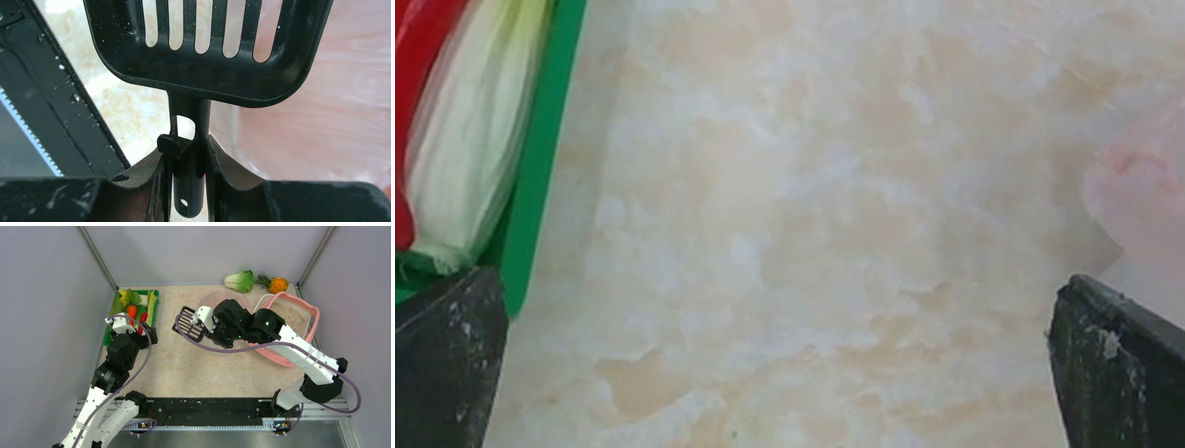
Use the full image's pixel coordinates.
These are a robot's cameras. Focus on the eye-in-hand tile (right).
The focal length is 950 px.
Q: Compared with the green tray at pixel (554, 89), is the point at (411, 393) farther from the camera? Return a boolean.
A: false
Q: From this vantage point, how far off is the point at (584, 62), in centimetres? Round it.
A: 46
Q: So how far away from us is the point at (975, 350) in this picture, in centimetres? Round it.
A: 47
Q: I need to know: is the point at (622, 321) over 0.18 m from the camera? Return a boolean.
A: true
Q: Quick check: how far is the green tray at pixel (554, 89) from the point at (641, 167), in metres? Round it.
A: 0.07
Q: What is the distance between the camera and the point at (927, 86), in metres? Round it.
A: 0.51
